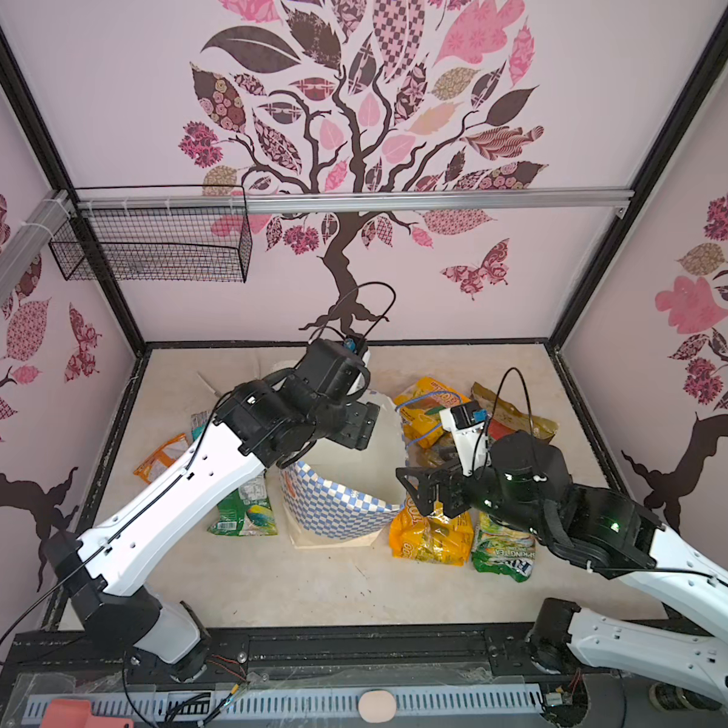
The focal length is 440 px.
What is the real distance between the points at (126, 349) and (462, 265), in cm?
93.5
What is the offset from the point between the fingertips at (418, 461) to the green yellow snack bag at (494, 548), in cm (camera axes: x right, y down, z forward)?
18.3, 20.0, 18.3
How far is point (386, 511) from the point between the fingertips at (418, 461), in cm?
9.6
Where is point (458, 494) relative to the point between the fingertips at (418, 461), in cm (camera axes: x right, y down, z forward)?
3.3, 2.7, -9.3
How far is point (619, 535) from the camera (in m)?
0.446
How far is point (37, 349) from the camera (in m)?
0.856
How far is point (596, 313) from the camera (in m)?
1.133
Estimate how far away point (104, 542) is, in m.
0.409
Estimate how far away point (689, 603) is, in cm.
43.4
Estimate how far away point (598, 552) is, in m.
0.444
